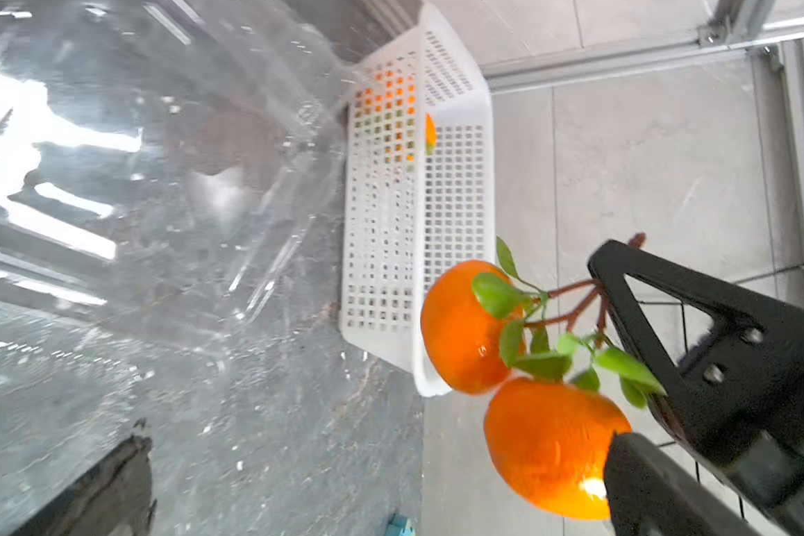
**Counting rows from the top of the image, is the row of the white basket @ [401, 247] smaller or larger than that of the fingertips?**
smaller

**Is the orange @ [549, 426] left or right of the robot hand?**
right

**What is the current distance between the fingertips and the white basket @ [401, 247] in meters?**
0.328

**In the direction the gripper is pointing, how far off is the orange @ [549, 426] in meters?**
0.065

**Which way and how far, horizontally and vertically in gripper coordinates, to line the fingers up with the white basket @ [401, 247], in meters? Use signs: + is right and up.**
(0.017, -0.135)

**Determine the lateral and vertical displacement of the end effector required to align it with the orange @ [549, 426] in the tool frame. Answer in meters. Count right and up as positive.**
(0.066, -0.068)

